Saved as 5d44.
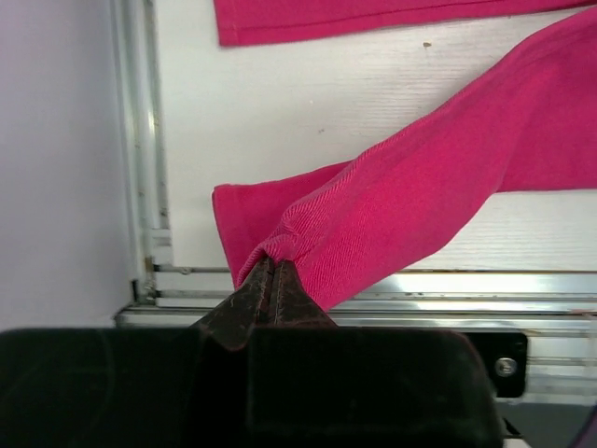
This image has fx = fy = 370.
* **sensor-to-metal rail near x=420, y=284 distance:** 36.0 centimeters
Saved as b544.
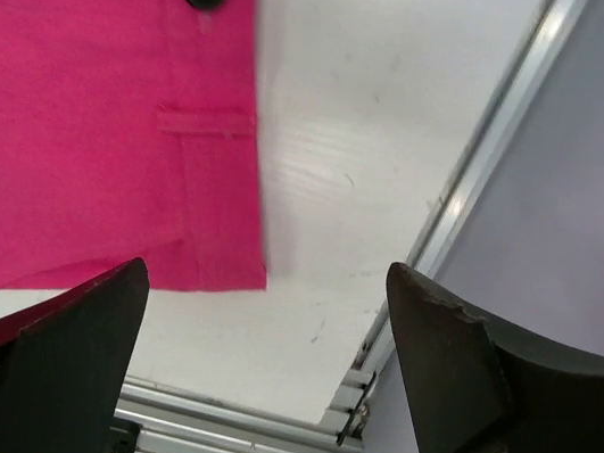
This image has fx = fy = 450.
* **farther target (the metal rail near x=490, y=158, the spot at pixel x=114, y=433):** the spot at pixel x=114, y=433
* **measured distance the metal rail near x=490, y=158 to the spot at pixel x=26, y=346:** 23.7 centimeters
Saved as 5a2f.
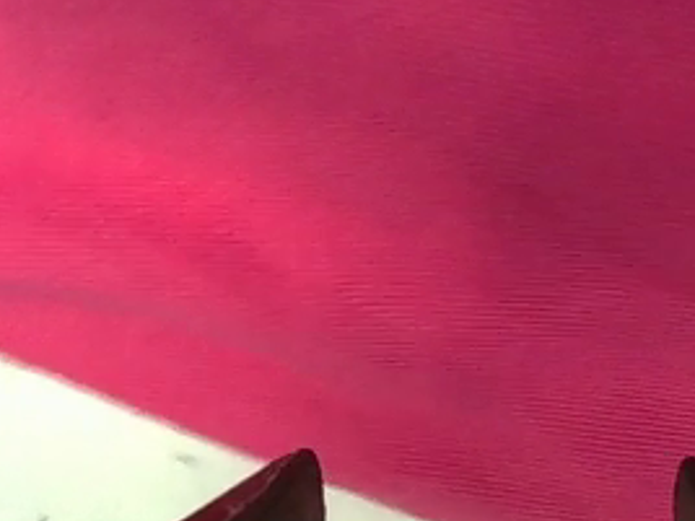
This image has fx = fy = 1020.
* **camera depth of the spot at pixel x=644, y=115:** 17.6 centimeters
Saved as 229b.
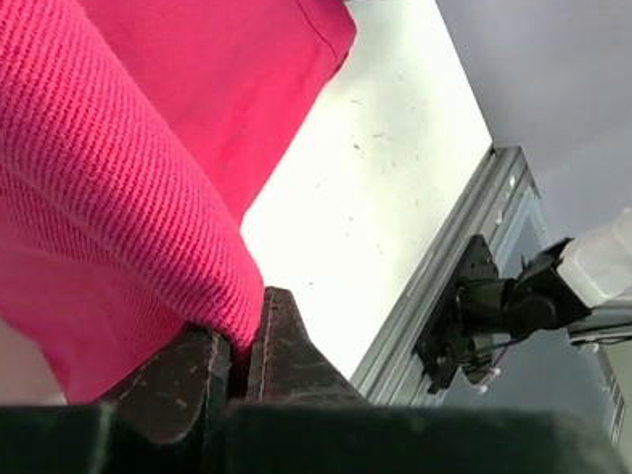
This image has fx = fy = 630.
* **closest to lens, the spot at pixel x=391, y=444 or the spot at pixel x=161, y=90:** the spot at pixel x=391, y=444
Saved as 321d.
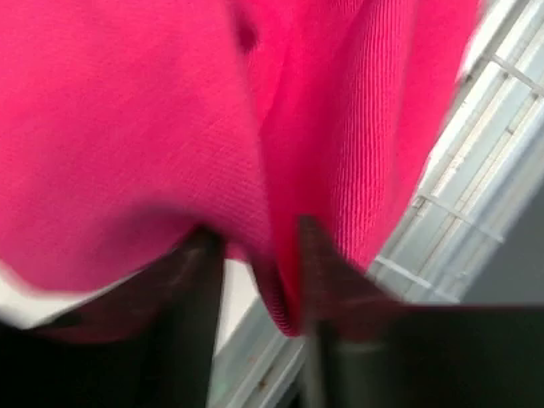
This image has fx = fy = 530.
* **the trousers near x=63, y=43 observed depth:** 18.2 centimeters
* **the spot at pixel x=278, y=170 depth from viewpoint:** 19.0 centimeters
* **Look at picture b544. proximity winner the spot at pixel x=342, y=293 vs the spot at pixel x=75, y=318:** the spot at pixel x=75, y=318
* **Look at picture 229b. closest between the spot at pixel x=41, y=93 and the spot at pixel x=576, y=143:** the spot at pixel x=41, y=93
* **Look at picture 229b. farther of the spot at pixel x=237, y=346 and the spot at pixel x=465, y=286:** the spot at pixel x=465, y=286
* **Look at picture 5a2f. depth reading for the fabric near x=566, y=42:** 17.4 centimeters
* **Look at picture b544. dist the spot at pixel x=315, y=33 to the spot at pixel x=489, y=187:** 12.8 centimeters
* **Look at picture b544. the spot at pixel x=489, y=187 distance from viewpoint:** 25.4 centimeters
